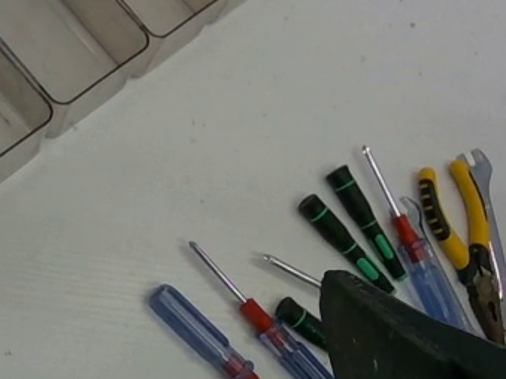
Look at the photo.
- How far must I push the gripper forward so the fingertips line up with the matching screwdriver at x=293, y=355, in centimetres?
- ~9.3 centimetres.
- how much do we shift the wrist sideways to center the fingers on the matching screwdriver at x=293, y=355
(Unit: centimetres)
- 9.0 centimetres right.
